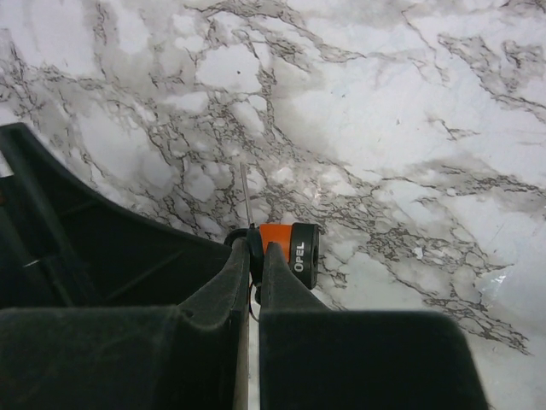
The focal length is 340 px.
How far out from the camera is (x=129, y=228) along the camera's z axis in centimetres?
15.1

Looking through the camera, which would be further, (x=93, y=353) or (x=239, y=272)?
(x=239, y=272)

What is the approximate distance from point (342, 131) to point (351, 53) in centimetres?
5.9

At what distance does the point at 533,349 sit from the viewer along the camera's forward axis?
0.21m

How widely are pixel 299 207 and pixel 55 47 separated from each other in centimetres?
27.9

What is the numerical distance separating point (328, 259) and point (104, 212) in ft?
0.52

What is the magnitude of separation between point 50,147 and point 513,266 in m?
0.39

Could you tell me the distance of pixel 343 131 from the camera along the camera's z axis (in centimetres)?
24.8

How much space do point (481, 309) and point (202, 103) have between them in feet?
0.84

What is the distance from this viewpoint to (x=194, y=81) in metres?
0.28

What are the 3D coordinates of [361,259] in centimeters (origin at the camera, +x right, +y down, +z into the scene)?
(6.2, 3.8, 24.2)

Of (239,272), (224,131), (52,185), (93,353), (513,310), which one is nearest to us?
(93,353)

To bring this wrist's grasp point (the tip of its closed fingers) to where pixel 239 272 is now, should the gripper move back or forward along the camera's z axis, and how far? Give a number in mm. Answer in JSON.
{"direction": "back", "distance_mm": 43}

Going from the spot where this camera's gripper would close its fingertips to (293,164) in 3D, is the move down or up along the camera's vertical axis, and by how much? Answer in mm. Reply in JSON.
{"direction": "up", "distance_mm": 52}

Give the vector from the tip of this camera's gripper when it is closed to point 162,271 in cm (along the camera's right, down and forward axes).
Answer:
(-4.7, 1.1, 1.0)

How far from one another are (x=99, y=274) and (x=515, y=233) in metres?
0.25

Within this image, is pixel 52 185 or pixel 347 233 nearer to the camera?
pixel 52 185

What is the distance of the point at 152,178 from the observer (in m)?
0.28

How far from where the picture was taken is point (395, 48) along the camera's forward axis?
241mm

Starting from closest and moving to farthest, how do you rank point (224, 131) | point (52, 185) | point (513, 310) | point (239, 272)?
point (239, 272) < point (52, 185) < point (513, 310) < point (224, 131)

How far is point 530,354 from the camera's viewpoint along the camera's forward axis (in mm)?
215

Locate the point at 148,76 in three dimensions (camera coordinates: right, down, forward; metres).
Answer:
(-0.110, -0.113, 0.289)

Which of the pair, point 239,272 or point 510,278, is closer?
point 239,272

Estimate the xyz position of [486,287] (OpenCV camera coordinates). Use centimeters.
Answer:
(14.2, 5.4, 22.2)

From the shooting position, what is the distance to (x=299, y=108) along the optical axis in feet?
0.84

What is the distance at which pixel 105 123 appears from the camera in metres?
0.30

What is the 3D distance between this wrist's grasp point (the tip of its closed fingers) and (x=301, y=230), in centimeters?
8.5
